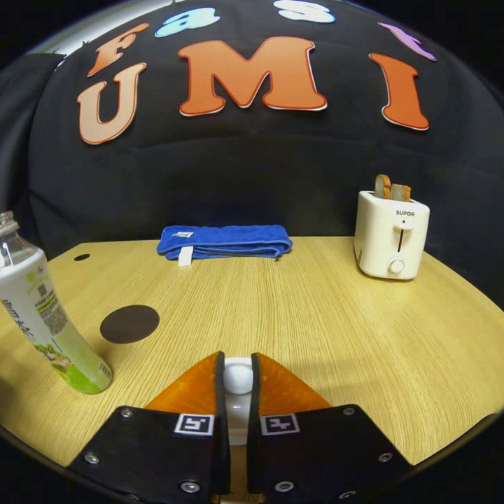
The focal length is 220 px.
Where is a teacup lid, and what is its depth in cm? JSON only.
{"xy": [238, 377], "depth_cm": 12.1}
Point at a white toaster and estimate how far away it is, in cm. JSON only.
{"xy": [390, 235], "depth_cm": 31.7}
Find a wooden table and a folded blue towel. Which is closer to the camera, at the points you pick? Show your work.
Wooden table: pixel (380, 335), depth ≈ 22.7 cm
Folded blue towel: pixel (225, 241), depth ≈ 54.3 cm
Depths: 22.7 < 54.3
Answer: wooden table
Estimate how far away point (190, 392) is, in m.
0.091
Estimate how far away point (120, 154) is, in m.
0.543
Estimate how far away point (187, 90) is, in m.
0.420
